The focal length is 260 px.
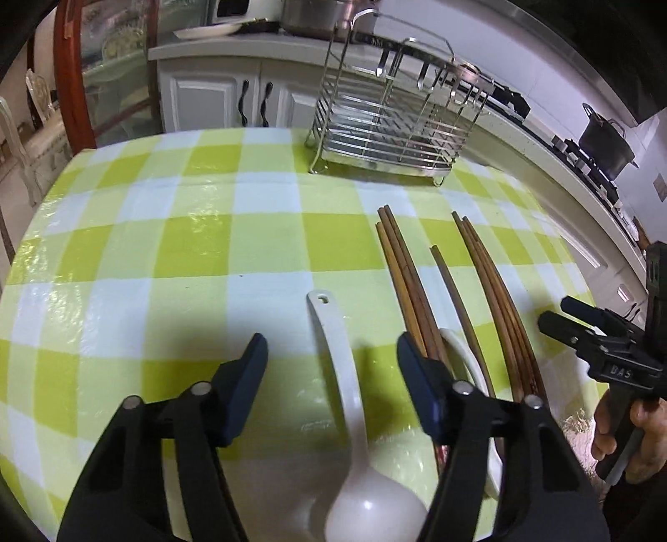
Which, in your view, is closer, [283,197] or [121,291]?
[121,291]

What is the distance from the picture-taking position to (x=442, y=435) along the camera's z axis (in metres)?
0.064

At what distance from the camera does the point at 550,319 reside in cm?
14.7

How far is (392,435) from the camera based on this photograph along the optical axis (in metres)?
0.126

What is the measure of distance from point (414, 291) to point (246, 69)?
1.969 feet

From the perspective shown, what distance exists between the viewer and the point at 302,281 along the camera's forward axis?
0.172 meters

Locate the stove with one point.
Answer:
(589, 169)

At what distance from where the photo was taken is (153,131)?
2.425 ft

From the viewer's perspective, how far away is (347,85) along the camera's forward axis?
0.409m

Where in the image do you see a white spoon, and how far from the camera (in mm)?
(354,417), 114 mm

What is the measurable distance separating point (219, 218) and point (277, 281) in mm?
75

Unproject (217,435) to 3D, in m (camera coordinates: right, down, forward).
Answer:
(-0.034, 0.047, 0.059)

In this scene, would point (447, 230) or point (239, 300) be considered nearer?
point (239, 300)

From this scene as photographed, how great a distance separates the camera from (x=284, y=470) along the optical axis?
4.12 inches

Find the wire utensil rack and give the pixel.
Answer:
(392, 121)

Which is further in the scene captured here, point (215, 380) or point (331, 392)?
point (331, 392)

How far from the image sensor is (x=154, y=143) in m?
0.229

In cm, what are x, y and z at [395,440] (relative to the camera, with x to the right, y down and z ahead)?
(3.7, 9.7, 12.4)

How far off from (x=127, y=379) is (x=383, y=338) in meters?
0.165

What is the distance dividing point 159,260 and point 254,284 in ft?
0.250
